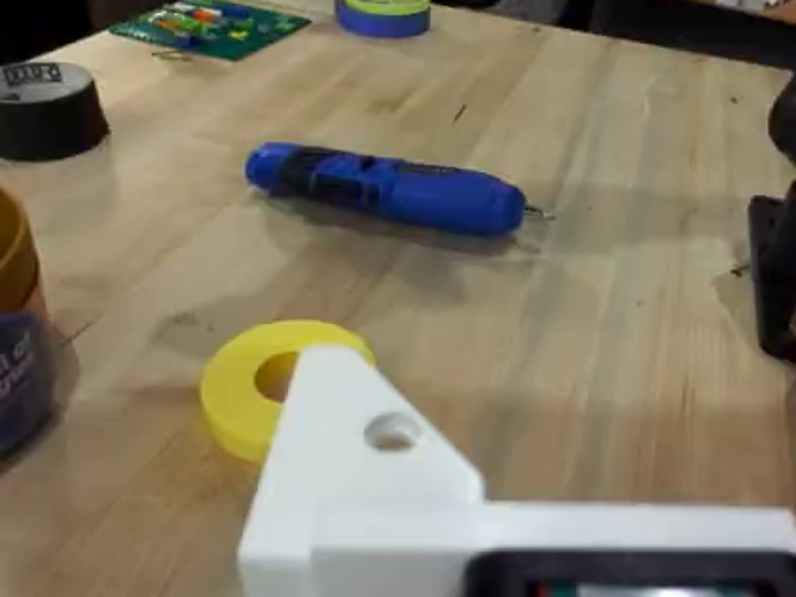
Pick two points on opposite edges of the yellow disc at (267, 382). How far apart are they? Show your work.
Real size ~ 8.7 cm
Opposite edges: (211, 431), (334, 324)
Size in pixels = sqrt((334 - 211)**2 + (431 - 324)**2) = 163 px
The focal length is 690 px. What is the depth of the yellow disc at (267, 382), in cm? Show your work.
Distance from the camera = focal length * real size / size in pixels = 690 * 8.7 / 163 = 36.8 cm
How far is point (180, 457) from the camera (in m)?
0.33
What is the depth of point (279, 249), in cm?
47.1
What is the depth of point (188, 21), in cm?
80.4
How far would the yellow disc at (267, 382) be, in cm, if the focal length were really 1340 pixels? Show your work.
Distance from the camera = focal length * real size / size in pixels = 1340 * 8.7 / 163 = 71.5 cm
